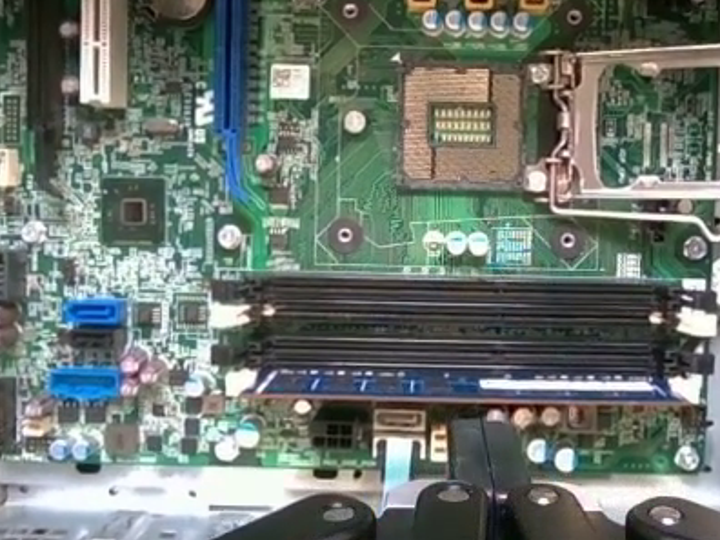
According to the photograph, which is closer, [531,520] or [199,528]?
[531,520]

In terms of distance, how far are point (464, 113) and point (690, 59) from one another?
73 mm

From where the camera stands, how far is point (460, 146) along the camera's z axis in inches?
9.27

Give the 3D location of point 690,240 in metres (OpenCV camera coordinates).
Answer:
(0.111, -0.010, 0.231)

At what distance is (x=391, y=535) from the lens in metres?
0.12

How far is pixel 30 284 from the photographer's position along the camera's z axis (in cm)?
25.5

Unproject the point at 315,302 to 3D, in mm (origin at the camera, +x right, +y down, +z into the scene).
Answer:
(-14, 10, 241)

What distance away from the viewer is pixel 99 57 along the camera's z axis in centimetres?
23.0

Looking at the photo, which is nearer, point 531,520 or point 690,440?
point 531,520

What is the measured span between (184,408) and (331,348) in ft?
0.18

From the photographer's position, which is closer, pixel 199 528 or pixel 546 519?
pixel 546 519

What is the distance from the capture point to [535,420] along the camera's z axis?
0.774 feet

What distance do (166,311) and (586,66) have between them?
163 mm

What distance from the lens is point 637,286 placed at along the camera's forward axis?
0.23 metres

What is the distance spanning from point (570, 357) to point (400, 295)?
0.06 metres

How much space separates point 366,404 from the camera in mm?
241

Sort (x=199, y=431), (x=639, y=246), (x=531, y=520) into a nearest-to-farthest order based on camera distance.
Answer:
(x=531, y=520) → (x=639, y=246) → (x=199, y=431)

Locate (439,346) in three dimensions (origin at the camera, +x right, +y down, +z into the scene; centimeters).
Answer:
(2.7, 2.5, 23.9)

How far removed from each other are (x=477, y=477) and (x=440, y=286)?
109 millimetres

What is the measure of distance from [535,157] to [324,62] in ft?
0.25

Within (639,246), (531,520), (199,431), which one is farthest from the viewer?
(199,431)

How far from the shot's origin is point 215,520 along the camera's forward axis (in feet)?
0.85

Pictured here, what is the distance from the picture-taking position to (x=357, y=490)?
0.861ft
